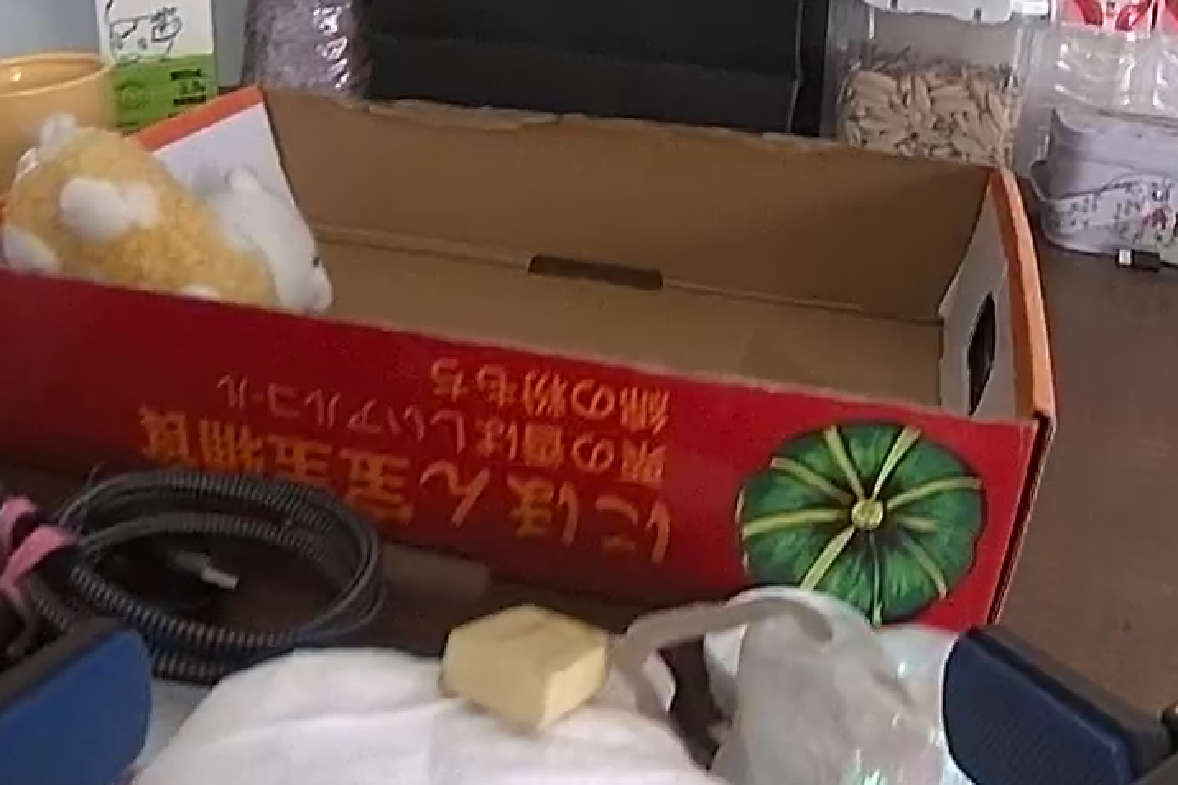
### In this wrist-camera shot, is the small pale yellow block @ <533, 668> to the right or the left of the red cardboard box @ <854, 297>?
left

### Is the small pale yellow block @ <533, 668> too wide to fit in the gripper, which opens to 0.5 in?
yes

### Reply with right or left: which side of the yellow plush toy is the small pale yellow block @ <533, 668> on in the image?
right

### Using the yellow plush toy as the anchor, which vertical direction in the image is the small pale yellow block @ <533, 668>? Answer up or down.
down

